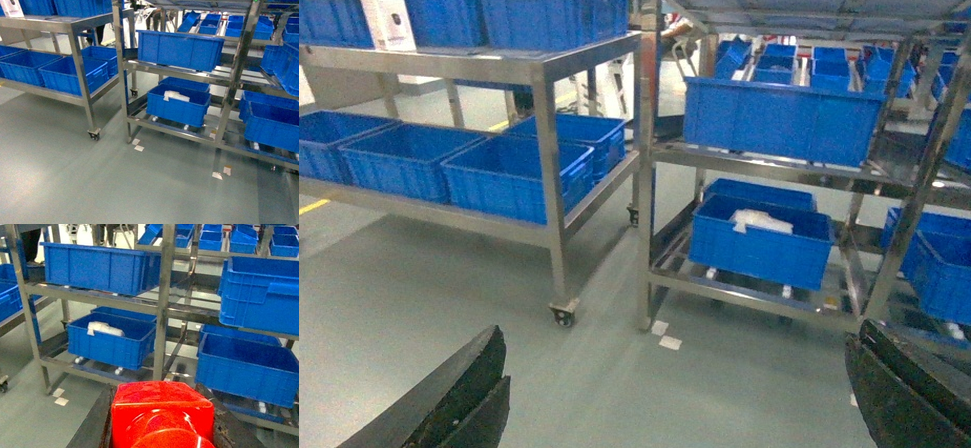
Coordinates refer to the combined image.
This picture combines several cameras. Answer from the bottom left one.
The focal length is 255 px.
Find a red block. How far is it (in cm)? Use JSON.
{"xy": [164, 431], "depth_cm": 6.9}
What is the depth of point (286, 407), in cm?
109.8
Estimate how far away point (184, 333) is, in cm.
179.0
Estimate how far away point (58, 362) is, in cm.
132.8
